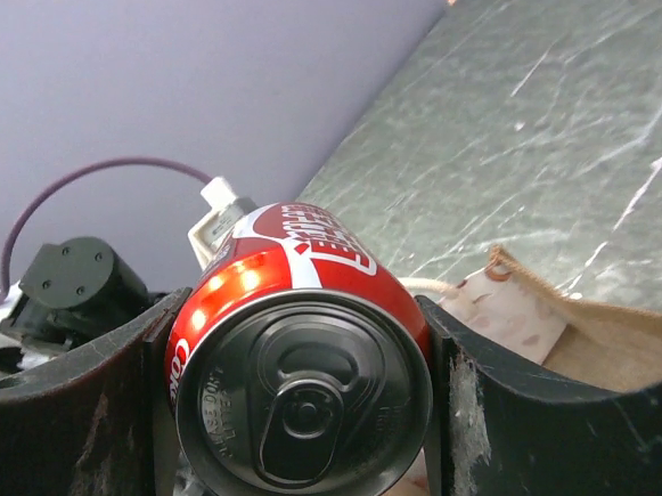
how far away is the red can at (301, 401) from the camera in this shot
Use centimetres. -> Looks like 9.3 cm.
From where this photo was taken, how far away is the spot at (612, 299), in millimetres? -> 409 mm from the camera.
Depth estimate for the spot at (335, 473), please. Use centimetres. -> 10.0 cm, roughly.
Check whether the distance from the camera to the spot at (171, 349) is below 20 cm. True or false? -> true
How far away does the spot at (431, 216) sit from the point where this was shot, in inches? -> Somewhere near 23.7 in.
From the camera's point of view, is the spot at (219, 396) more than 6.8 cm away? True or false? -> true
